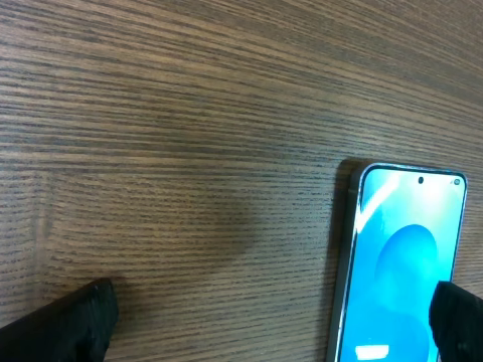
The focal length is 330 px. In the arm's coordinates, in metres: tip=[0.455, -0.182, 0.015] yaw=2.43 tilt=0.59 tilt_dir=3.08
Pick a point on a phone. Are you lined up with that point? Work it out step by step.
Phone: pixel (406, 200)
Going straight down, the gripper lands at: (240, 266)
Error right in the picture ≈ 0.077 m
Error up in the picture ≈ 0.020 m
Picture right, in the arm's axes = (cos(yaw), sin(yaw)) = (cos(2.43), sin(2.43)) = (-0.757, 0.653)
Picture up, in the arm's axes = (-sin(yaw), cos(yaw)) = (-0.653, -0.757)
Move = error right × picture right + error up × picture up = 0.077 × (-0.757, 0.653) + 0.020 × (-0.653, -0.757) = (-0.071, 0.035) m
New position = tip + move = (0.455, -0.182) + (-0.071, 0.035) = (0.384, -0.147) m
Length of the move = √((-0.071)² + 0.035²) = 0.079 m
Lined up (within 0.02 m)? 0.079 ≥ 0.02, so no
